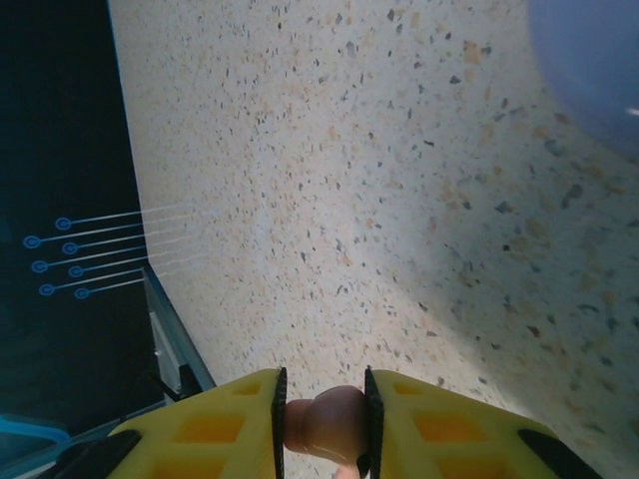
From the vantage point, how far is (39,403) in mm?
581

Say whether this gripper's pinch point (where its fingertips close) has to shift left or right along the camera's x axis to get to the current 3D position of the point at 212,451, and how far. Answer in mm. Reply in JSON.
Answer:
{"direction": "left", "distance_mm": 17}

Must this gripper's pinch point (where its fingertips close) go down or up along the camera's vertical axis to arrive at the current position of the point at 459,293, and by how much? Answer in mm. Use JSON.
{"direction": "up", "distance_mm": 22}

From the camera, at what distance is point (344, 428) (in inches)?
3.37

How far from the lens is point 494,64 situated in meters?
0.077

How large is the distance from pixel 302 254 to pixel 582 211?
0.107m

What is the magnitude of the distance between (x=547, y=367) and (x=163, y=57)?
0.955ft

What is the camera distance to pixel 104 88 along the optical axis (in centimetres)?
48.1

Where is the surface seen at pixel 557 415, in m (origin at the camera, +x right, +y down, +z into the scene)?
(0.050, 0.036, 0.081)

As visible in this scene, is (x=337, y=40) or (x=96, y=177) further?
(x=96, y=177)

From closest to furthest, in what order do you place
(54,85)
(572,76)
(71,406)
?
(572,76)
(54,85)
(71,406)

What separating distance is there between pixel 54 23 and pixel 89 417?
0.575 meters

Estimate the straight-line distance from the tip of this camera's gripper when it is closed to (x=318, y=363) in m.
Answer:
0.077

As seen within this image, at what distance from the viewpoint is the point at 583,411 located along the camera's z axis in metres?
0.076

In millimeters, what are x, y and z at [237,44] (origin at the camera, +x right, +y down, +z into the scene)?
(-37, -87, 169)

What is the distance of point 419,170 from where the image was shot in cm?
9.9

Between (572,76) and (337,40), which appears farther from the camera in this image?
(337,40)

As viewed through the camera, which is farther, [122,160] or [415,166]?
[122,160]

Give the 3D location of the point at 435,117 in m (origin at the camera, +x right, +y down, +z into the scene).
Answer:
(0.027, -0.030, 0.091)

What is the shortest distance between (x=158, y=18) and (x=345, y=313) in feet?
0.798

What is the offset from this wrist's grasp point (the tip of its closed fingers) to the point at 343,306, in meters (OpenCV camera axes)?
(0.007, -0.012, 0.049)

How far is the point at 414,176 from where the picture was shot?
0.329ft

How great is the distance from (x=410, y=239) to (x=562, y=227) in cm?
4.0

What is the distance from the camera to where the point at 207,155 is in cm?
23.4

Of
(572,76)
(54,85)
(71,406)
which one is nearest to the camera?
(572,76)

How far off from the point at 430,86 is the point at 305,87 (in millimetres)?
55

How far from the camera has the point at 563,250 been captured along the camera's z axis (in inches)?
2.88
